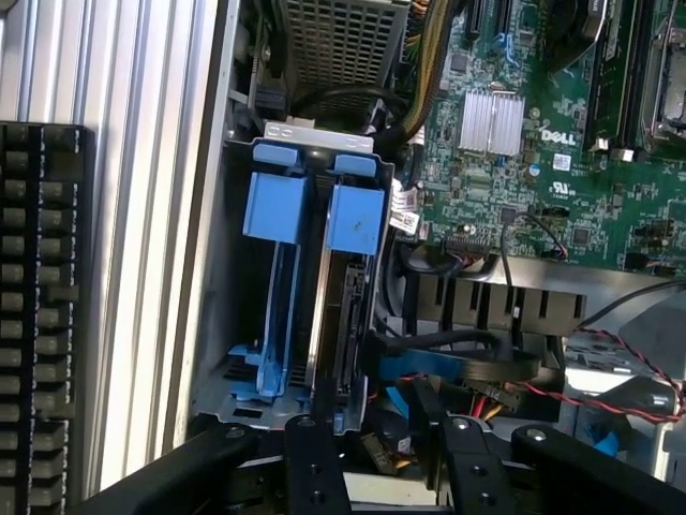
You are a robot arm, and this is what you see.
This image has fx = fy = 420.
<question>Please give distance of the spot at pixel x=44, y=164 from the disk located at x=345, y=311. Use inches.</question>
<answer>10.3 in</answer>
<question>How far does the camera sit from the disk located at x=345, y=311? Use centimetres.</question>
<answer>18.0 cm</answer>
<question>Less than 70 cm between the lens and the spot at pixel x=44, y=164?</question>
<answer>yes</answer>
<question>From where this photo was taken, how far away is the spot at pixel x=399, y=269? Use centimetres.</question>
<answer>31.5 cm</answer>
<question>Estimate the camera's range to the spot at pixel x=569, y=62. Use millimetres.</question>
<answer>274 mm</answer>
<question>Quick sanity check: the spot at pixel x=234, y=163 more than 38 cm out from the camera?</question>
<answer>no</answer>
